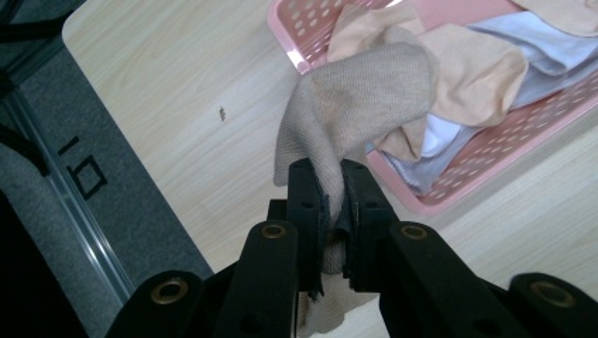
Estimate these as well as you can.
Q: How far back from the lens is the basket at (x=494, y=144)? (in inches) Reply in plain English.
A: 10.3 inches, roughly.
Q: How far back from the lens is pixel (x=37, y=179)? (in inches) Reply in plain English.
A: 44.1 inches, roughly.
Q: How far back from the lens is the sock at (x=353, y=106)? (in inches) Reply in plain English.
A: 4.5 inches, roughly.
